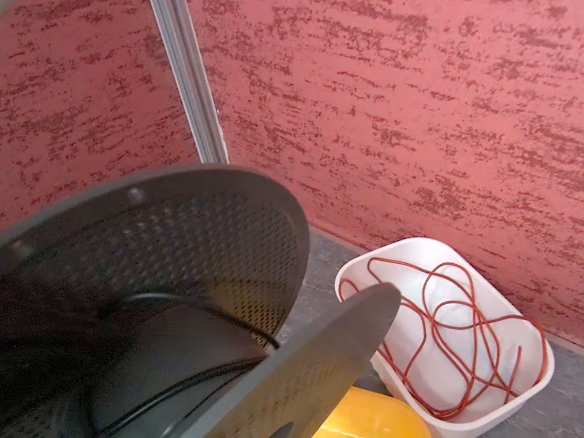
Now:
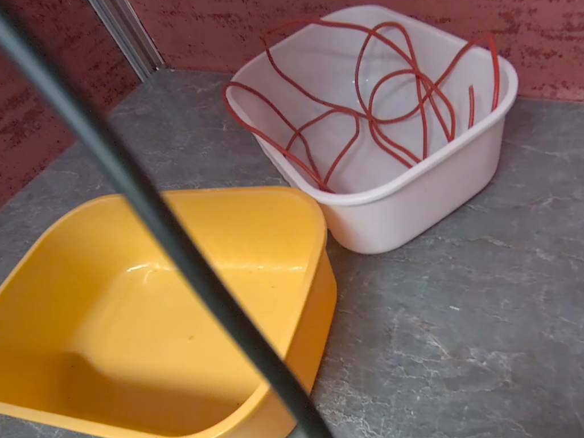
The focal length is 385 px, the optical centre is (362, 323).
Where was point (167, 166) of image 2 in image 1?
hidden
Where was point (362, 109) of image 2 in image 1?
[425, 309]
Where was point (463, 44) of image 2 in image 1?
[515, 312]
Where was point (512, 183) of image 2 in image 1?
[535, 408]
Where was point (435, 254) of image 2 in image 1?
out of view
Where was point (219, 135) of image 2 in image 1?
[300, 288]
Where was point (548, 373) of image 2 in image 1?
out of view
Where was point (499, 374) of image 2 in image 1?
out of view
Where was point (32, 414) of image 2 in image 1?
out of view
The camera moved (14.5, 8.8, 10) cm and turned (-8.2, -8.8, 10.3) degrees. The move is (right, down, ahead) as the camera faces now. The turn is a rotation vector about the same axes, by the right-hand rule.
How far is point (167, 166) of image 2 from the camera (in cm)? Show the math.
Match in image 1: hidden, so can't triangulate
Depth ≈ 43.9 cm
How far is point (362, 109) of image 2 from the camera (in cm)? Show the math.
Match in image 1: (425, 309)
Lens distortion: small, but non-square pixels can throw off triangulation
Depth ≈ 37.6 cm
